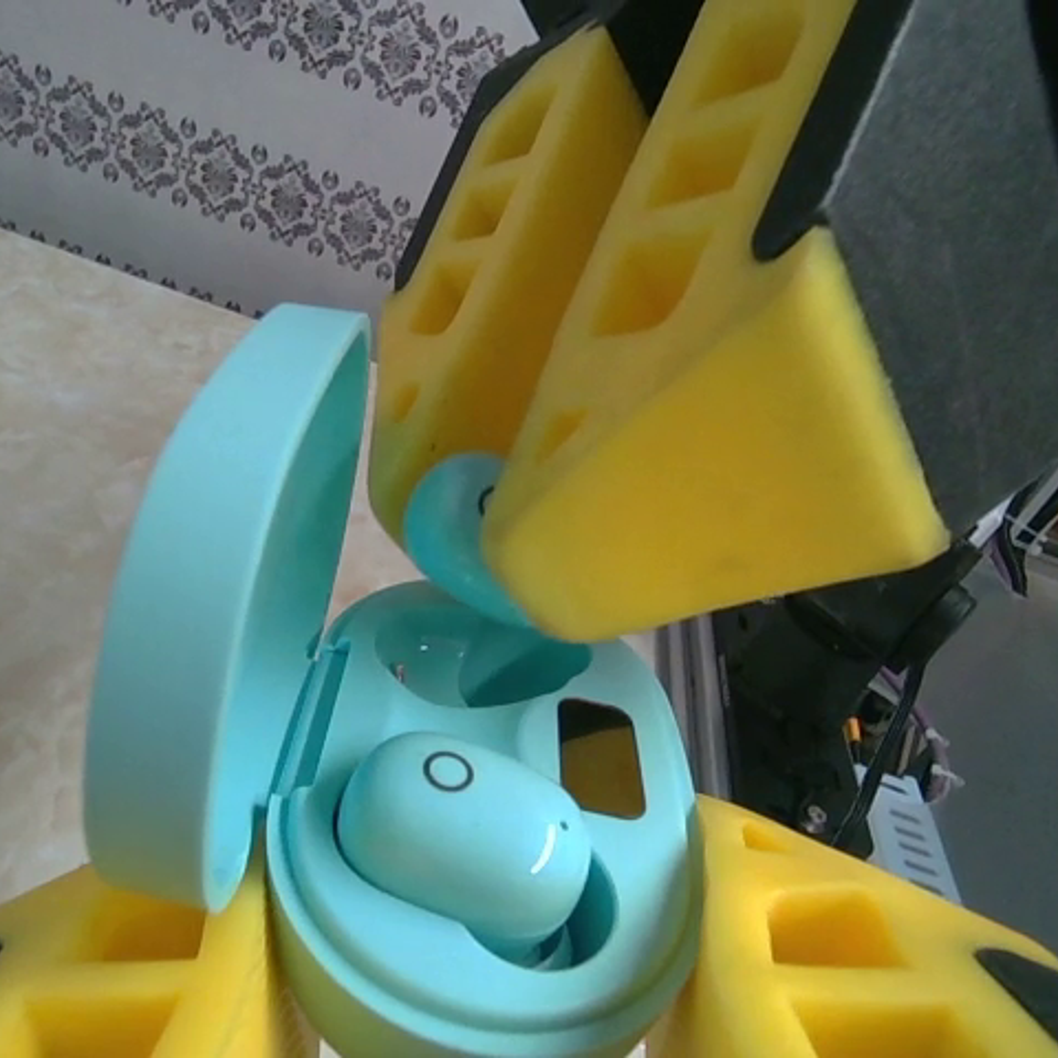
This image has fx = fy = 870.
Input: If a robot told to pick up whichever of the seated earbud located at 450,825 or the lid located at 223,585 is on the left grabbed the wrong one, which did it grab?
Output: the seated earbud
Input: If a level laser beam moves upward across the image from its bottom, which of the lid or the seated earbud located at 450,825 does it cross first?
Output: the seated earbud
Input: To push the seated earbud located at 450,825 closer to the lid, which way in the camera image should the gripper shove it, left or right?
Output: left
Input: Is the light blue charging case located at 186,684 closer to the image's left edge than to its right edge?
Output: yes
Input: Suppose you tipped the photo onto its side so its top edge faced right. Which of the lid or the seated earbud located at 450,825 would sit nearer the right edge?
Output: the lid
